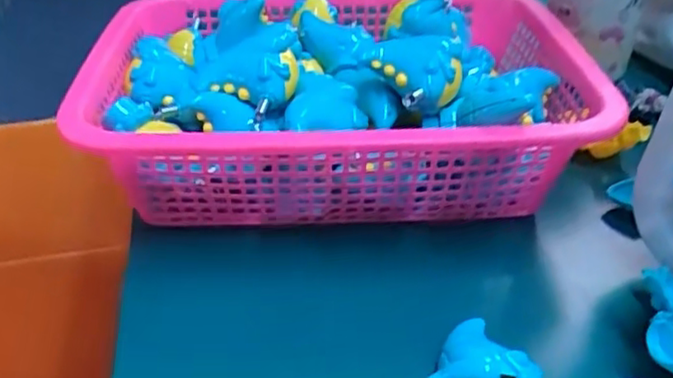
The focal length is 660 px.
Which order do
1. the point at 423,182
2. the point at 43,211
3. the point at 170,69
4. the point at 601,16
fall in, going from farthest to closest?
1. the point at 43,211
2. the point at 601,16
3. the point at 170,69
4. the point at 423,182

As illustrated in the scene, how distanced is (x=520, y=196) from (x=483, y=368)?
0.504 feet

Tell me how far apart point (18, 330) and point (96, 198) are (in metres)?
0.245

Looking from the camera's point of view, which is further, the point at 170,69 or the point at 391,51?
the point at 170,69

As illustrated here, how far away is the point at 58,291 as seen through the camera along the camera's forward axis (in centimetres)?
82.0

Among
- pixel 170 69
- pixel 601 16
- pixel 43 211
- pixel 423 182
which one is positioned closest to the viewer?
pixel 423 182

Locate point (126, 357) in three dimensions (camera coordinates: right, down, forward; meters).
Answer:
(-0.155, 0.124, 0.481)

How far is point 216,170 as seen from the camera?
399 mm

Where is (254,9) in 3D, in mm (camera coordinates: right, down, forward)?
(-58, -125, 460)

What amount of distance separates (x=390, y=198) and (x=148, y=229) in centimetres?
16.5

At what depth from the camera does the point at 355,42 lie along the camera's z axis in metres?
0.493

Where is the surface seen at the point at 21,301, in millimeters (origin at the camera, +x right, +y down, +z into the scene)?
(-401, 143, 825)

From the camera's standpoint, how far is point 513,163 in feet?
1.374

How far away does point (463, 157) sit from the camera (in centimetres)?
40.4

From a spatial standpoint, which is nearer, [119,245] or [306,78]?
[306,78]

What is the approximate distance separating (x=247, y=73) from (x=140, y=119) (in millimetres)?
75

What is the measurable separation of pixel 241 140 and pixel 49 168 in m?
0.429

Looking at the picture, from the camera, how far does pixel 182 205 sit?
0.429 meters

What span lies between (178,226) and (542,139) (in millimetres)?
241

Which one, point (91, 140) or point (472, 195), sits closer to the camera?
point (91, 140)

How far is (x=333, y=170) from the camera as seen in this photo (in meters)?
0.408

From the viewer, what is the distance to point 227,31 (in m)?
0.481

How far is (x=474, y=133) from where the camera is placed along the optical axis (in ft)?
1.237
